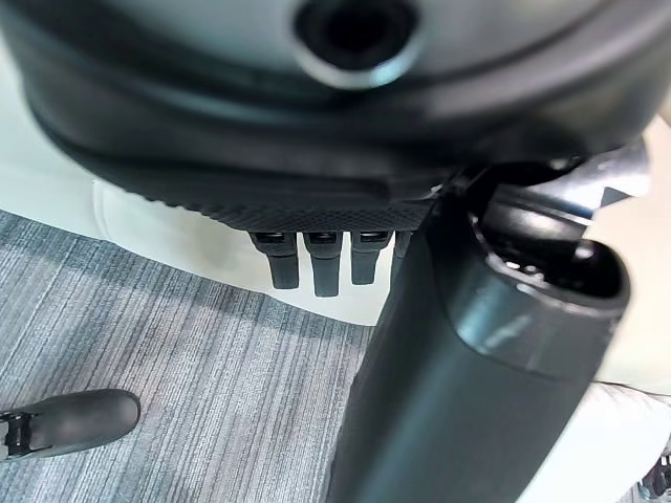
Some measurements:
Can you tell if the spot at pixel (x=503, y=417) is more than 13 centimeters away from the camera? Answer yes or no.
No.

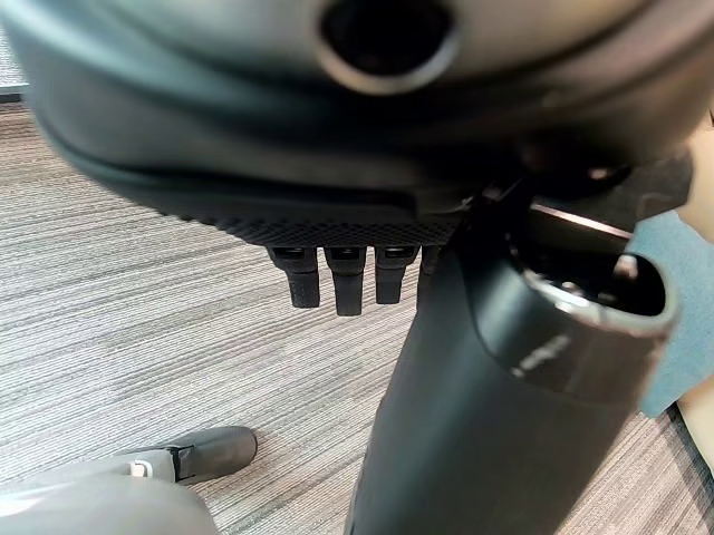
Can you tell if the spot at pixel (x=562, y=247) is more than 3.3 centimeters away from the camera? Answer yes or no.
Yes.

